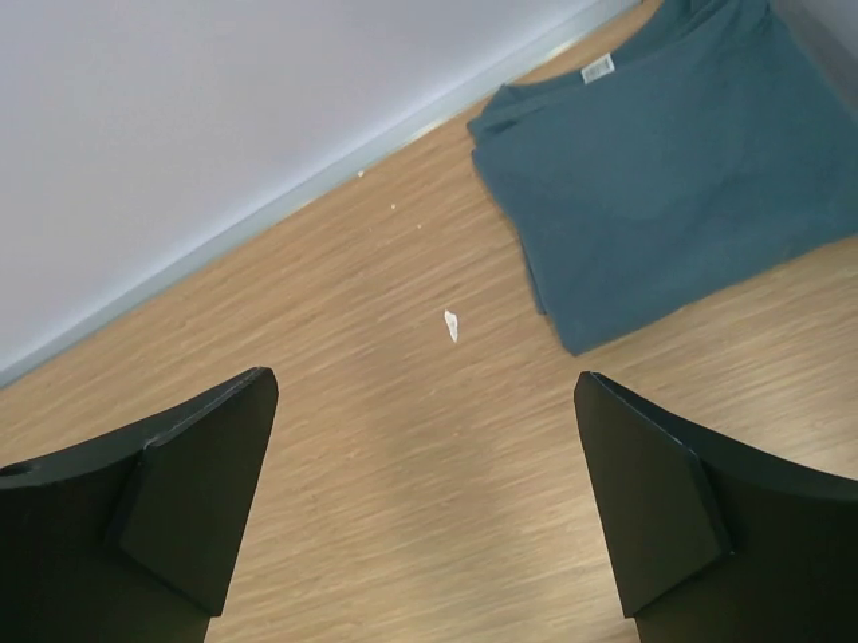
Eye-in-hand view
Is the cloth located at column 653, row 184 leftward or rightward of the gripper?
right
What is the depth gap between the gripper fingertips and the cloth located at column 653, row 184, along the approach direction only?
around 24.8 centimeters
